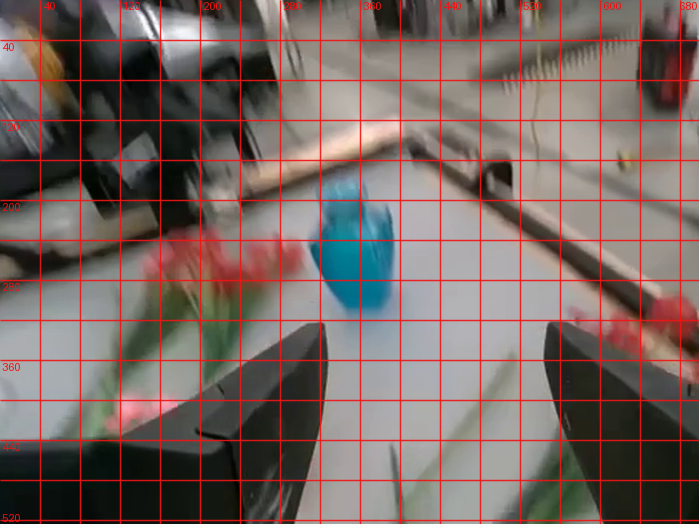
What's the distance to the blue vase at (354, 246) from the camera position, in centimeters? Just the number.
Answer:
44.6
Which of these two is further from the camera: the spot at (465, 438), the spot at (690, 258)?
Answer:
spot at (690, 258)
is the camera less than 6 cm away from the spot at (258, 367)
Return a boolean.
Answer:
false
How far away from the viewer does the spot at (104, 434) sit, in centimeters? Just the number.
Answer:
43.1
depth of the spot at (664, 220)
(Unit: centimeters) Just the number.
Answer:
207.2
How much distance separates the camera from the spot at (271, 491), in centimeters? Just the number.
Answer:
7.3
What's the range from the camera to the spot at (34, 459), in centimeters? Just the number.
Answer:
3.7
